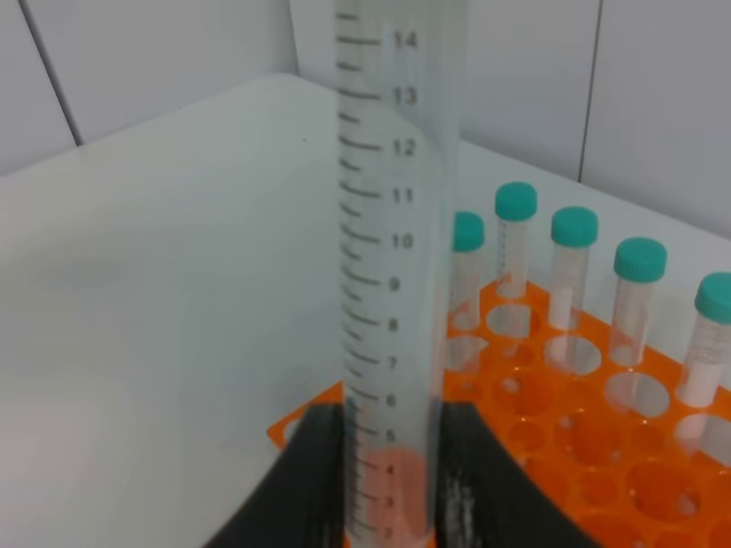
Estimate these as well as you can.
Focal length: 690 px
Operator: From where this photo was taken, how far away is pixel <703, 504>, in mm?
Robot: Roughly 96 millimetres from the viewpoint.
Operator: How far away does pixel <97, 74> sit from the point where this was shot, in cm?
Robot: Looks like 69.4 centimetres.
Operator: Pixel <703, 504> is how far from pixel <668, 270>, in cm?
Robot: About 42.0 centimetres.
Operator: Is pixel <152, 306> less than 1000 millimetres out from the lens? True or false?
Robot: true
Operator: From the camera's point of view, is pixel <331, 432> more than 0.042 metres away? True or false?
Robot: true
